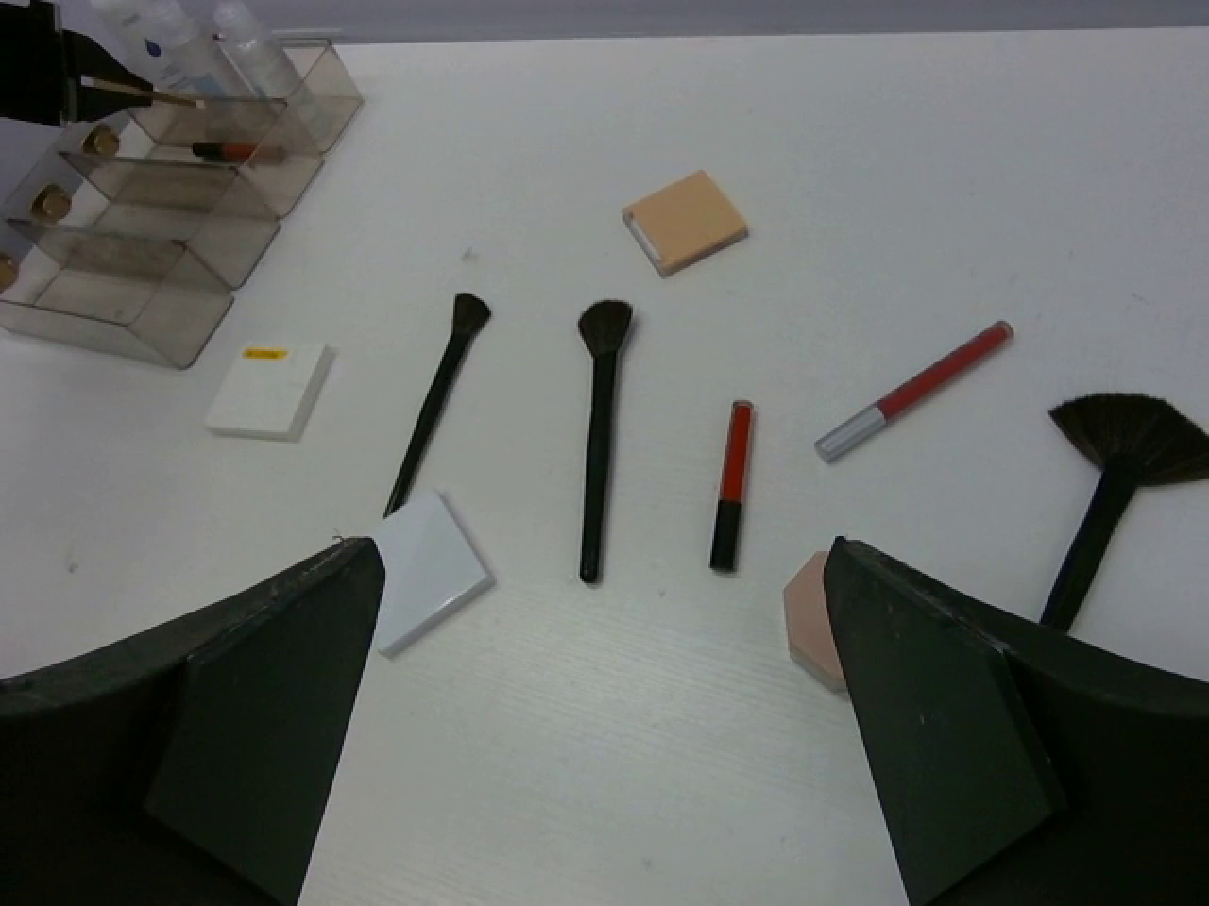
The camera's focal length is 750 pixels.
From the camera's view, which of the two is not the rightmost: the red lip tube near (732, 482) or the fan brush near (1124, 463)?

the red lip tube

A scan reads the image's pixels row by row starting from the bottom. Which does it reach first, the fan brush near (1124, 463) or the tan compact near (684, 221)?

the fan brush

In a mirror-image copy of this picture, where would the red lip tube near (732, 482) be relative to the fan brush near (1124, 463): right or left?

right

If you pan a magnifier downward starting at the photo's top edge, which of the tan compact near (684, 221) or the red lip tube near (732, 482) does it pass over first?

the tan compact

